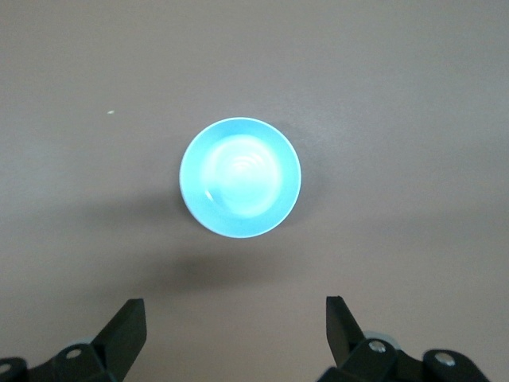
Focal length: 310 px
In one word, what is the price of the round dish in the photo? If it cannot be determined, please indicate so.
Unknown

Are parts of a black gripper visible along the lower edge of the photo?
Yes, they are visible.

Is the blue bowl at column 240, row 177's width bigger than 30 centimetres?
no

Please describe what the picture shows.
The picture shows a light blue round bowl resting on a plain greyish surface, with two black gripper fingers visible at the bottom.

